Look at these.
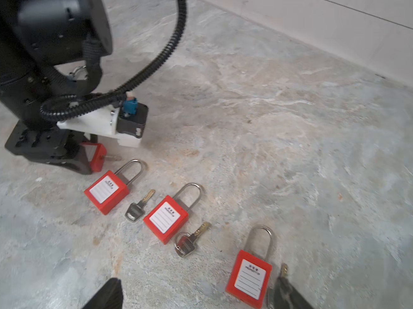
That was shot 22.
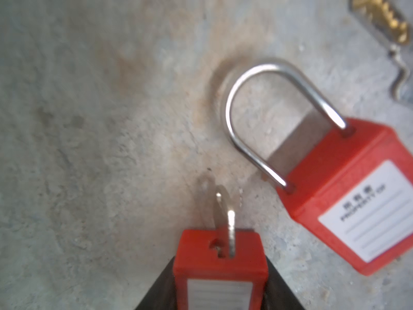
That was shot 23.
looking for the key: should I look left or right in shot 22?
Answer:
left
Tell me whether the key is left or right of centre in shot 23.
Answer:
right
